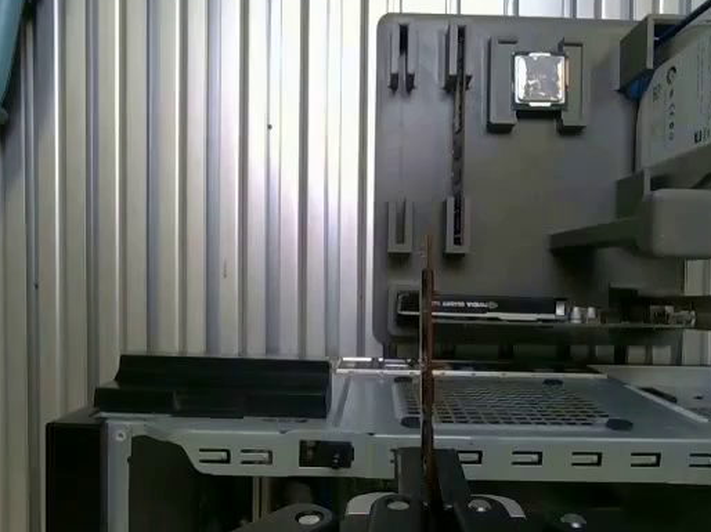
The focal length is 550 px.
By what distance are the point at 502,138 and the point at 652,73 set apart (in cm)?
9.6

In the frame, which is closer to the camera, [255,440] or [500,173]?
[255,440]

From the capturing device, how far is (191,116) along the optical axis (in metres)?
0.368

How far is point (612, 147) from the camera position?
0.353 meters

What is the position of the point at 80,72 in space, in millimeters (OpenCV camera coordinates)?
(-178, -125, 371)

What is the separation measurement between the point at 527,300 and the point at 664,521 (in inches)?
4.93

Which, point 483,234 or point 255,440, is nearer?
point 255,440

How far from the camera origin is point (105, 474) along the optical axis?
0.200 meters

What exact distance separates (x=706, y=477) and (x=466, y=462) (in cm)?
8.9

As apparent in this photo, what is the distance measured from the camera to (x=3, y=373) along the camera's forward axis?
1.208 ft

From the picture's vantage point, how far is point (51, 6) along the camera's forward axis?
1.220 feet

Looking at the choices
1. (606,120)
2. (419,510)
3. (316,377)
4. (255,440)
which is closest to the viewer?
(419,510)

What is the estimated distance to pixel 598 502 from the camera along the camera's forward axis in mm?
208

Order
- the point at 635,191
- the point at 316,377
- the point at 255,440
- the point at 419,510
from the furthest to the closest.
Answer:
1. the point at 635,191
2. the point at 316,377
3. the point at 255,440
4. the point at 419,510

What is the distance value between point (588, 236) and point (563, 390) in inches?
3.32

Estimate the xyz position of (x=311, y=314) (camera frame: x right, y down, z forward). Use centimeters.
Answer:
(-2.8, 3.2, 36.3)

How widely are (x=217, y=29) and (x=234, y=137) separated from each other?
7.1 centimetres

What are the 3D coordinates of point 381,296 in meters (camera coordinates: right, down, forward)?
(0.017, 0.020, 0.357)

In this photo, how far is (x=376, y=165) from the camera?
1.178 feet

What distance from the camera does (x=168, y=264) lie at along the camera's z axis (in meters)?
0.366

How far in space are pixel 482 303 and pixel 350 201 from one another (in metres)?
0.123

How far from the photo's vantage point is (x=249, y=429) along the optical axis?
0.644ft

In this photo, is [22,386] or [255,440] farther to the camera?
[22,386]
